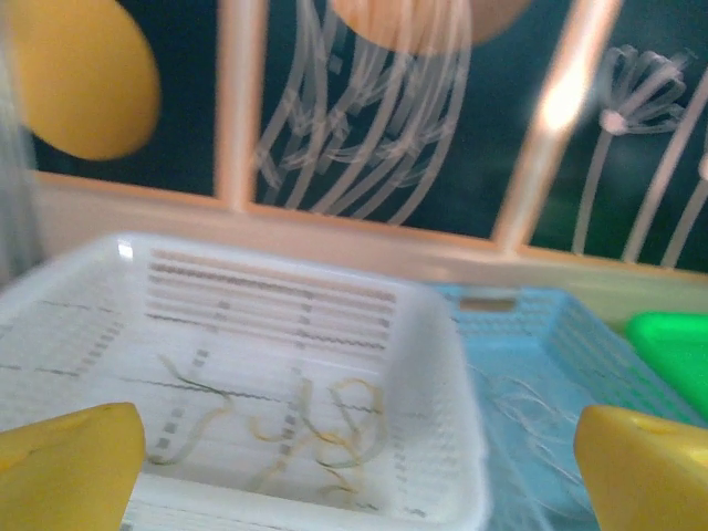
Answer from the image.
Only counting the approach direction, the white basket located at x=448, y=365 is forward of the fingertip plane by 20 cm.
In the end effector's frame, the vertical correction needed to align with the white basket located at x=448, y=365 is 15 cm down.
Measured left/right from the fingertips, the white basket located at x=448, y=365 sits 7 cm right.
